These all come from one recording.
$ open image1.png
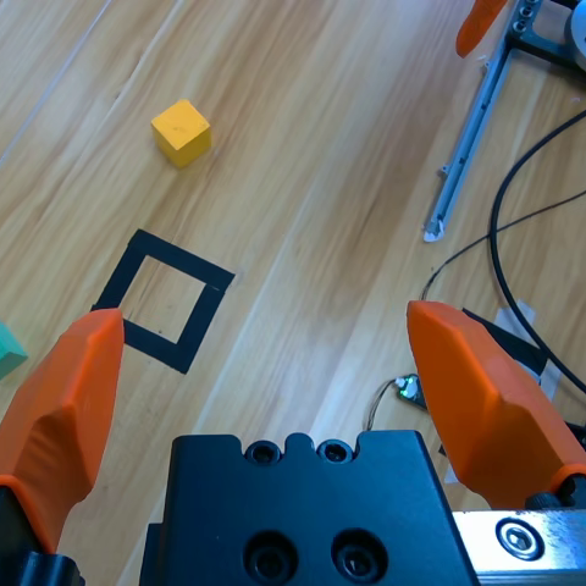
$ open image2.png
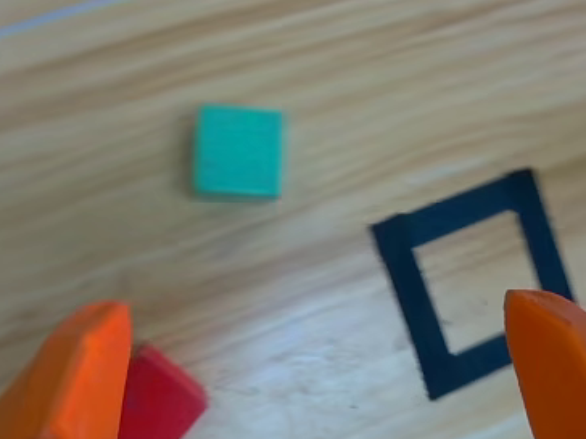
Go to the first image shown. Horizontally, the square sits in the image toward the left.
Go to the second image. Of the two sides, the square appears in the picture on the right.
